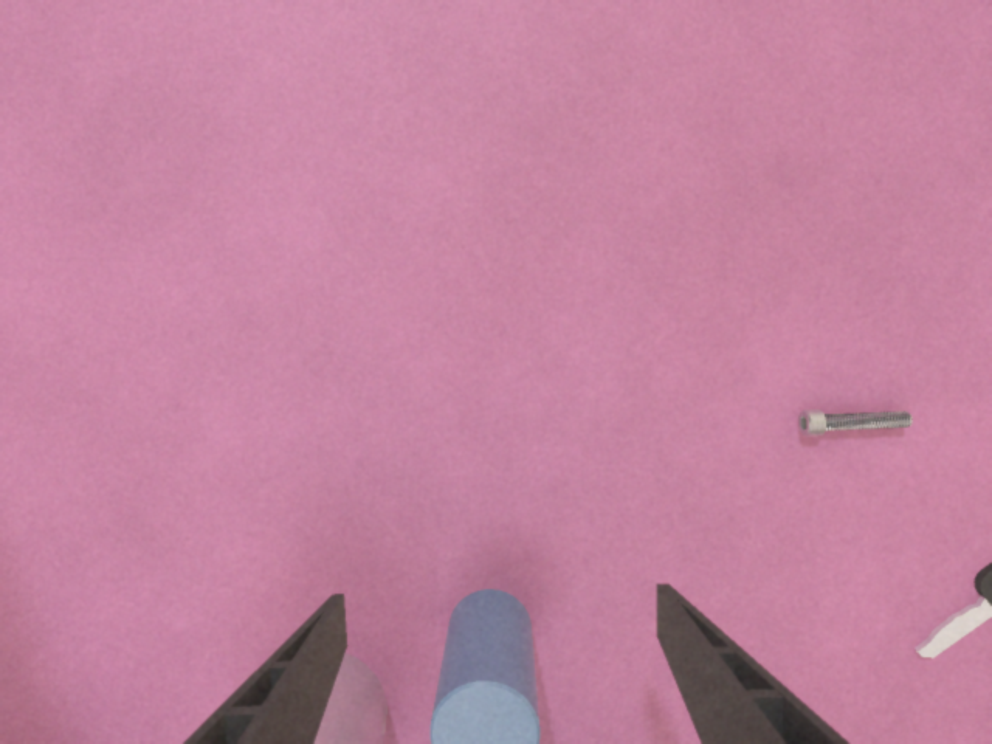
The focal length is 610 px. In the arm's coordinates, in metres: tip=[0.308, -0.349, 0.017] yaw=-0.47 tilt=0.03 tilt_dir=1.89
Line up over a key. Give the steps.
Key: at (961, 619)
Going straight down, the gripper lands at: (503, 491)
Offset right in the picture ~ 0.166 m
Offset up in the picture ~ -0.051 m
Picture right, in the arm's axes = (cos(yaw), sin(yaw)) = (cos(-0.47), sin(-0.47)) = (0.892, -0.453)
Picture up, in the arm's axes = (-sin(yaw), cos(yaw)) = (0.453, 0.892)
Move = offset right * picture right + offset up * picture up = 0.166 * (0.892, -0.453) + (-0.051) * (0.453, 0.892) = (0.125, -0.121) m
Goal = tip + move = (0.308, -0.349) + (0.125, -0.121) = (0.433, -0.470) m
Distance to move = sqrt(0.125**2 + (-0.121)**2) = 0.174 m
Lined up before the move (within 0.02 m)? 0.174 >= 0.02, so no
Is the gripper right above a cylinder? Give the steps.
Cylinder: at (487, 675)
Going straight down, the gripper lands at: (503, 491)
Offset right in the picture ~ -0.005 m
Offset up in the picture ~ -0.036 m
Picture right, in the arm's axes = (cos(yaw), sin(yaw)) = (cos(-0.47), sin(-0.47)) = (0.892, -0.453)
Picture up, in the arm's axes = (-sin(yaw), cos(yaw)) = (0.453, 0.892)
Move = offset right * picture right + offset up * picture up = -0.005 * (0.892, -0.453) + (-0.036) * (0.453, 0.892) = (-0.021, -0.030) m
Goal = tip + move = (0.308, -0.349) + (-0.021, -0.030) = (0.287, -0.379) m
Distance to move = sqrt((-0.021)**2 + (-0.030)**2) = 0.037 m
Lined up (within 0.02 m)? 0.037 >= 0.02, so no
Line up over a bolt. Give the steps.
Bolt: at (854, 420)
Going straight down, the gripper lands at: (503, 491)
Offset right in the picture ~ 0.123 m
Offset up in the picture ~ 0.024 m
Picture right, in the arm's axes = (cos(yaw), sin(yaw)) = (cos(-0.47), sin(-0.47)) = (0.892, -0.453)
Picture up, in the arm's axes = (-sin(yaw), cos(yaw)) = (0.453, 0.892)
Move = offset right * picture right + offset up * picture up = 0.123 * (0.892, -0.453) + 0.024 * (0.453, 0.892) = (0.121, -0.034) m
Goal = tip + move = (0.308, -0.349) + (0.121, -0.034) = (0.429, -0.383) m
Distance to move = sqrt(0.121**2 + (-0.034)**2) = 0.126 m
Lined up before the move (within 0.02 m)? 0.126 >= 0.02, so no
